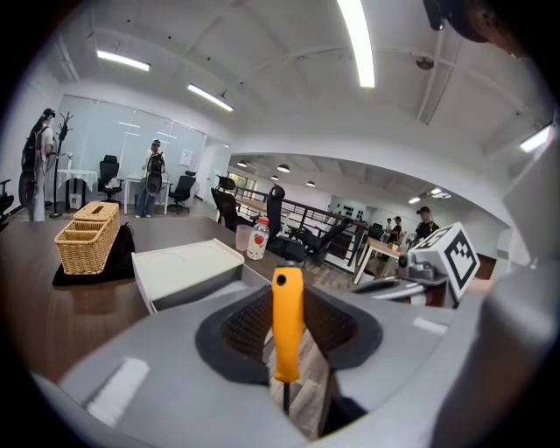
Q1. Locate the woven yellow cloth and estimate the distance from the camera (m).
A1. The camera can't see the woven yellow cloth from here.

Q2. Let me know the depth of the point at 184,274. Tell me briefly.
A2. Somewhere near 0.22 metres.

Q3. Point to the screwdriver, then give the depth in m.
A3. 287,323, 0.10 metres

